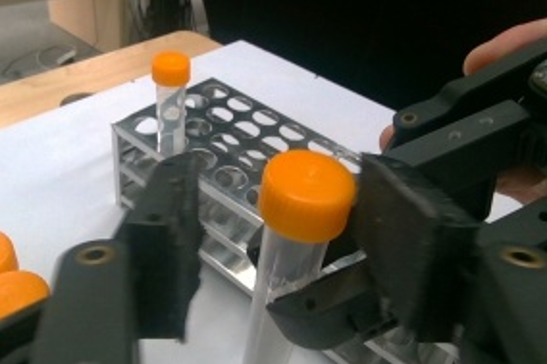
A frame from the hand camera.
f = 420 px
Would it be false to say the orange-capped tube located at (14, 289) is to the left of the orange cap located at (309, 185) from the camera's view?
no
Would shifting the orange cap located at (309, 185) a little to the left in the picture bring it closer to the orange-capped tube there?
yes
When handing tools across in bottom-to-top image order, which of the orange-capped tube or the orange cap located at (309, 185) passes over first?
the orange-capped tube
